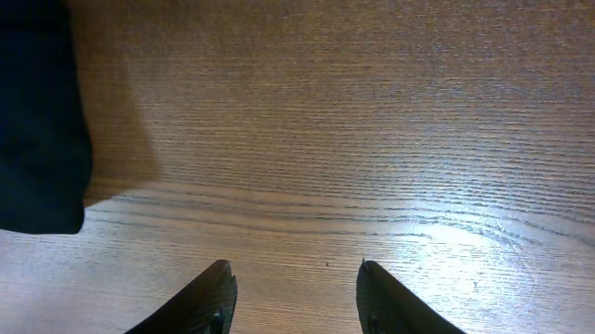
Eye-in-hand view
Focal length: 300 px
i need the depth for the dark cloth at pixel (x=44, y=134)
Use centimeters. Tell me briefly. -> 17.3 cm from the camera.
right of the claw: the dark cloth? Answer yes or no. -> No
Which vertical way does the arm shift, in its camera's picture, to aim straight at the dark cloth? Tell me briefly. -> Needs to go up.
